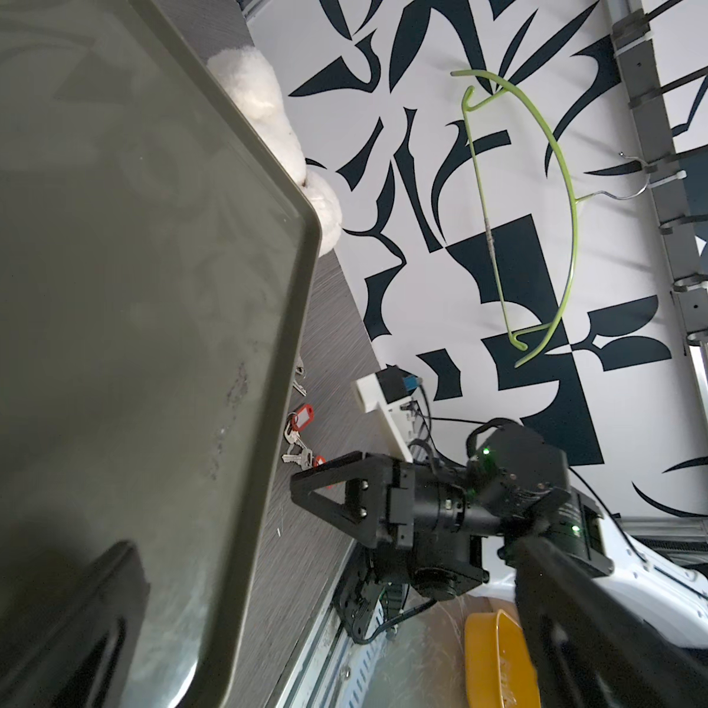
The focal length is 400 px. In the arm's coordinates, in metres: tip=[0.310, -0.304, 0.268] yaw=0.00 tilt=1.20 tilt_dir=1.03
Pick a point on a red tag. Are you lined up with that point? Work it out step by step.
Red tag: pixel (300, 421)
Where the gripper would land if lowered straight down: (202, 561)
Error right in the image ≈ 0.289 m
Error up in the image ≈ 0.140 m
Image right, in the arm's axes = (cos(yaw), sin(yaw)) = (cos(0.00), sin(0.00)) = (1.000, 0.000)
Image up, in the arm's axes = (-sin(yaw), cos(yaw)) = (0.000, 1.000)
Move = error right · image right + error up · image up = 0.289 · (1.000, 0.000) + 0.140 · (0.000, 1.000) = (0.289, 0.140) m
Goal = tip + move = (0.310, -0.304) + (0.289, 0.140) = (0.599, -0.164) m
Length of the move = √(0.289² + 0.140²) = 0.321 m
Lined up (within 0.02 m)? 0.321 ≥ 0.02, so no
